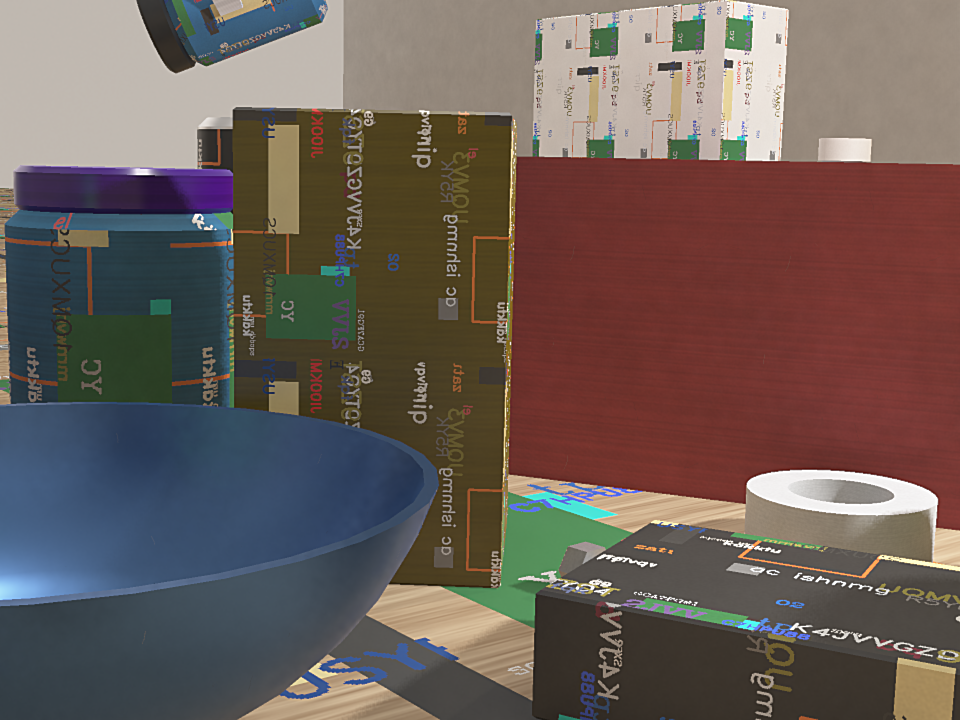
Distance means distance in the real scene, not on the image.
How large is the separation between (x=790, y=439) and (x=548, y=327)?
9.7 cm

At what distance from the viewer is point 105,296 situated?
43.0 centimetres

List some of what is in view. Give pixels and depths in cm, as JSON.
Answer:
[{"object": "box", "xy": [386, 299], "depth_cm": 35.6}]

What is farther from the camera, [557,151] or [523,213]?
[557,151]

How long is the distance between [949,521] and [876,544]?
7.0 centimetres

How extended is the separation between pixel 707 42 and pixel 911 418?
1.320 feet

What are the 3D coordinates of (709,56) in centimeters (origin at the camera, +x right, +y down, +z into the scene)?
(13.6, -18.0, 78.3)

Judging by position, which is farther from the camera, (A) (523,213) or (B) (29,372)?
(A) (523,213)

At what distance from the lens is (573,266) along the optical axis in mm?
482

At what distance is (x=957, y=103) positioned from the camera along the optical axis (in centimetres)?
335.8

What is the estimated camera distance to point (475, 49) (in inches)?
193.36

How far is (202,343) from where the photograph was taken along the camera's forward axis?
44.7cm

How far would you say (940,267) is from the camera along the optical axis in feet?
1.410

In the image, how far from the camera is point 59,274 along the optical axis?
1.412 ft

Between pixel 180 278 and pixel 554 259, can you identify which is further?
pixel 554 259

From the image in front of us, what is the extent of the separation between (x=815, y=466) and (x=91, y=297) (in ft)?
0.820

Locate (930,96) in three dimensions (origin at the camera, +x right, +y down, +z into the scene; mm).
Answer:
(1167, -682, 3418)

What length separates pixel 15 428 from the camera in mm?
348
